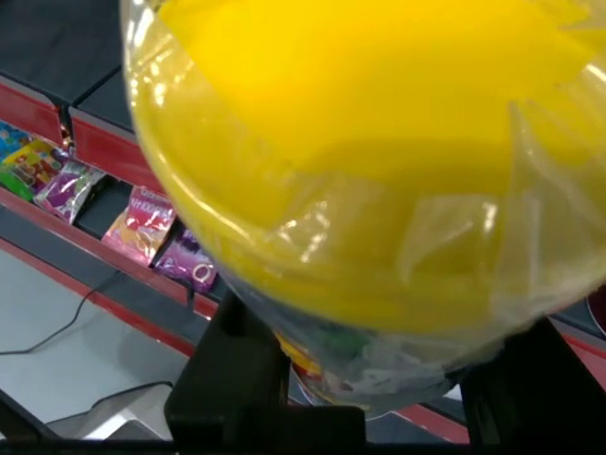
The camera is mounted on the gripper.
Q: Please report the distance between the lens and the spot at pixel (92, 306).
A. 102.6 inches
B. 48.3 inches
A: B
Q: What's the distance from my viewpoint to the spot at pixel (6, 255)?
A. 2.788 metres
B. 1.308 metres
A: B
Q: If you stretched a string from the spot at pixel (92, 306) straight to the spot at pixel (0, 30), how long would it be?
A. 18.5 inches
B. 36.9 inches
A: B
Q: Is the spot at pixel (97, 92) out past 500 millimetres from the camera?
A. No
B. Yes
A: A
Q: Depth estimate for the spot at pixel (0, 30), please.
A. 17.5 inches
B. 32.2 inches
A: A
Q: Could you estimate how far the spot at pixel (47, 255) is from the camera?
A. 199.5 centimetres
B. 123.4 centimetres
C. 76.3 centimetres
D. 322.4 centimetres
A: B
